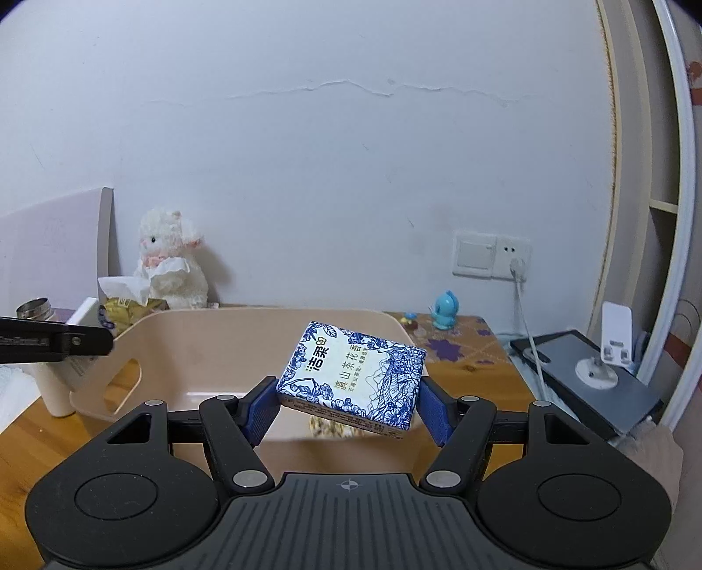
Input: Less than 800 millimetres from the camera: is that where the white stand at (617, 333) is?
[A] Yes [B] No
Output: A
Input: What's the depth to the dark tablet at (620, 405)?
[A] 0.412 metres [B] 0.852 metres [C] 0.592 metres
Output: A
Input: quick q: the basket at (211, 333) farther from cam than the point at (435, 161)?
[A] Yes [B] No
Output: B
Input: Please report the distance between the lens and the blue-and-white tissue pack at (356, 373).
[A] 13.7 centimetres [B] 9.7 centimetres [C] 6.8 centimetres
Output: A
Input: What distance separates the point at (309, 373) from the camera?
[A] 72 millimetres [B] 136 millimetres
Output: B
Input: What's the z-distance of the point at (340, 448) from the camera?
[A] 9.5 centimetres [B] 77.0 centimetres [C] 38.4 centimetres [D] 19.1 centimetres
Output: D
